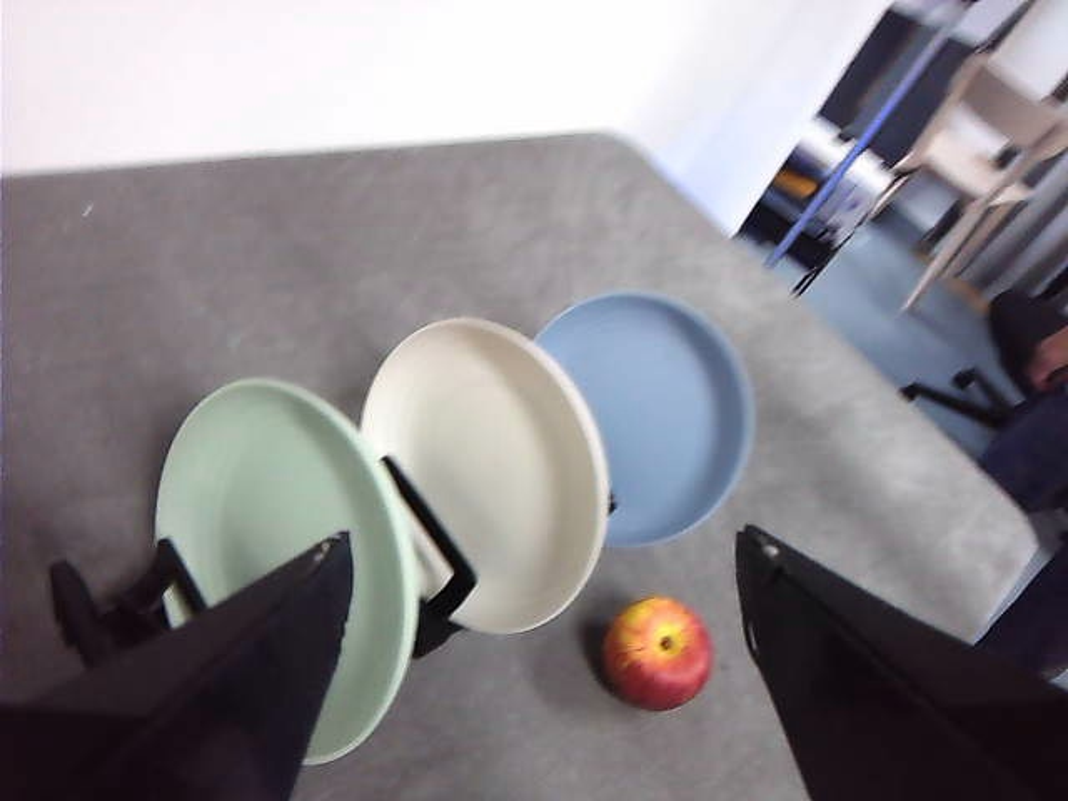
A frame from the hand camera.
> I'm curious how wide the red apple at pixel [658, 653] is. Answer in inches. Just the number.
3
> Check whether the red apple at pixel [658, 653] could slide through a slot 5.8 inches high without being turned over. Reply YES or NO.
YES
